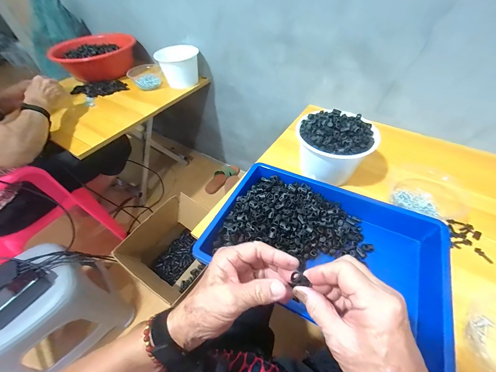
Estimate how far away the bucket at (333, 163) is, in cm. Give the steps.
Endpoints: (297, 138), (381, 138)
Actual span: about 19.4 cm
Span in the image = 381 - 297 = 84 px
Focal length: about 220 px
Distance = focal length * actual span / span in the image = 220 * 19.4 / 84 = 50.8 cm
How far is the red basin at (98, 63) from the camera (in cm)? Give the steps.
Endpoints: (46, 52), (135, 43)
Actual span: about 39.4 cm
Span in the image = sqrt((135 - 46)^2 + (52 - 43)^2) = 89 px
Distance = focal length * actual span / span in the image = 220 * 39.4 / 89 = 97.4 cm
